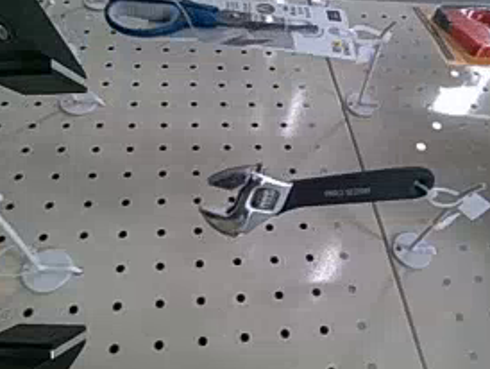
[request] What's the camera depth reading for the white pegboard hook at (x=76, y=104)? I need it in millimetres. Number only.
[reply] 361
